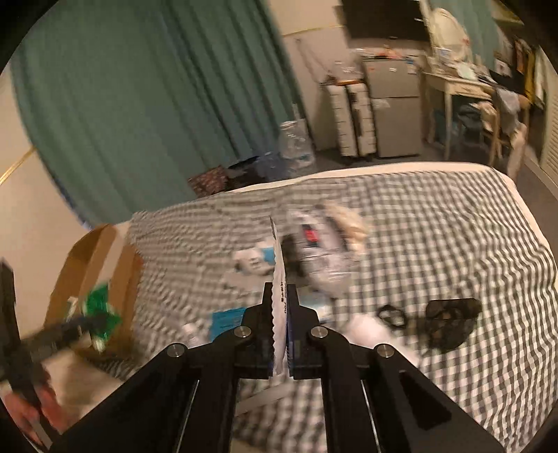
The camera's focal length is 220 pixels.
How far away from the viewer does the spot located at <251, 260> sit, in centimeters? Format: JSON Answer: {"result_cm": 30.2}
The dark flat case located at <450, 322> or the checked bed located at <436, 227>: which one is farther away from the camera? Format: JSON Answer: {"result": "checked bed"}
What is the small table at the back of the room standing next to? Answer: A grey cabinet
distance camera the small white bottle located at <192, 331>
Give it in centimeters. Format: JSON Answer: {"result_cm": 28.4}
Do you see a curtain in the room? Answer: Yes, a green curtain hangs on the left.
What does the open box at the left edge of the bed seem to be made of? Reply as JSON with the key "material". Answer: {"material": "cardboard"}
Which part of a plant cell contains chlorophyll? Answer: The chloroplast
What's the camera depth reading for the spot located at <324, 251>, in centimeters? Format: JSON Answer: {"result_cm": 23.6}
